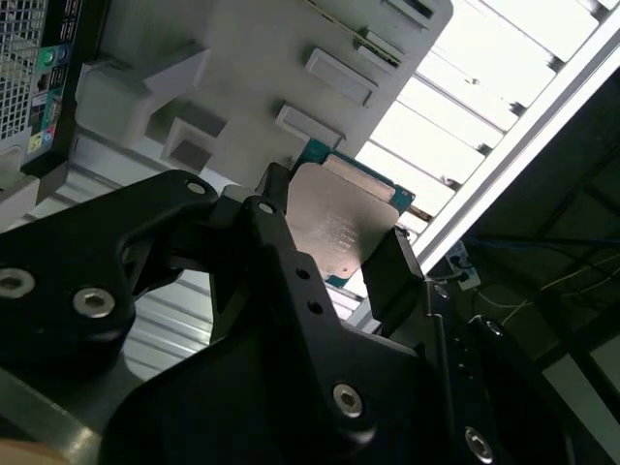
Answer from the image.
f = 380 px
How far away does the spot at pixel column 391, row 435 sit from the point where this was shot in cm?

The estimated depth of the spot at pixel column 391, row 435 from the camera is 6.7 centimetres.

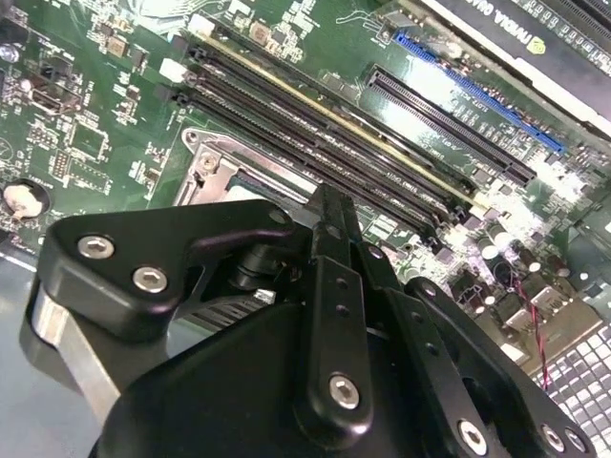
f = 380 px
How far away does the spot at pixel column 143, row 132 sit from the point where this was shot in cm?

The estimated depth of the spot at pixel column 143, row 132 from the camera is 18.6 centimetres.

